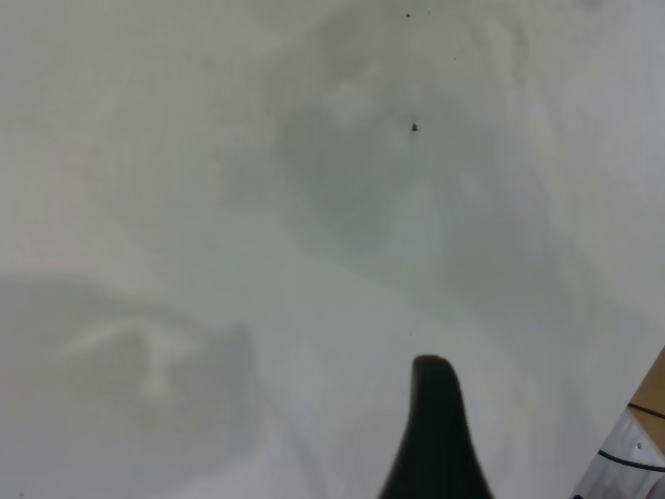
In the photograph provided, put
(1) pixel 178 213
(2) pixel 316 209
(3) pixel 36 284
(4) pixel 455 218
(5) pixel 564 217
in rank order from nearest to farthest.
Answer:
(3) pixel 36 284 → (1) pixel 178 213 → (2) pixel 316 209 → (4) pixel 455 218 → (5) pixel 564 217

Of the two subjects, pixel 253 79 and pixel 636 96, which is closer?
pixel 253 79

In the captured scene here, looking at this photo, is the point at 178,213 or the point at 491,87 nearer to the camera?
the point at 178,213

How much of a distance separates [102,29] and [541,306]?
0.297 metres

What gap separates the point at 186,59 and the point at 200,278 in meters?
0.107

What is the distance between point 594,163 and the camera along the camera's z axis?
1.439ft

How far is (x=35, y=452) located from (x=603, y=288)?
1.159 feet

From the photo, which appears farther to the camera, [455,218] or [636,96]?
[636,96]

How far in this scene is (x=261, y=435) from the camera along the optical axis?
0.318m

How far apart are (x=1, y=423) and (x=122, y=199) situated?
107 mm

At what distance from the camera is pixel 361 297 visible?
0.349m

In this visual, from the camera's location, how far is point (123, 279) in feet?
0.959

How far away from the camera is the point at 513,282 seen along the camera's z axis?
39.9 centimetres

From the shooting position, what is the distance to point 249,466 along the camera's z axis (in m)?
0.314

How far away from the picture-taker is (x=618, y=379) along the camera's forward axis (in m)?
0.437

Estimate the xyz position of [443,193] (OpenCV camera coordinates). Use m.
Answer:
(0.062, -0.038, 0.379)

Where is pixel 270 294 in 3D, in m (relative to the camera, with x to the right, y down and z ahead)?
(-0.035, 0.019, 0.325)

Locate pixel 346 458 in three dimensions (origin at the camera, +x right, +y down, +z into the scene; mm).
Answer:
(4, 107, 339)

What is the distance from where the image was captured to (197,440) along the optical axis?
0.303m

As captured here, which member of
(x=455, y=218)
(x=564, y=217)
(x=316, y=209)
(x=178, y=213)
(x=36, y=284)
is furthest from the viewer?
(x=564, y=217)

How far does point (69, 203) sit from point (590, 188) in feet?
1.074

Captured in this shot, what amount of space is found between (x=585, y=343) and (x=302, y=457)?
0.211m

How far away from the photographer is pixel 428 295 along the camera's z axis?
1.211 ft
